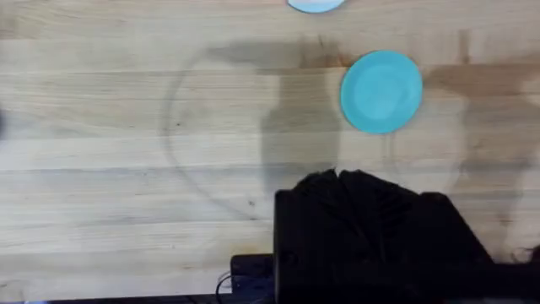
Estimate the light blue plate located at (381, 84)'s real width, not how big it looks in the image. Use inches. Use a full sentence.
From the image, the width of the light blue plate located at (381, 84) is estimated at 4.5 in.
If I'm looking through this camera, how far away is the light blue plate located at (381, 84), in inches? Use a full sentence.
The distance from the camera to the light blue plate located at (381, 84) is 17.1 in.
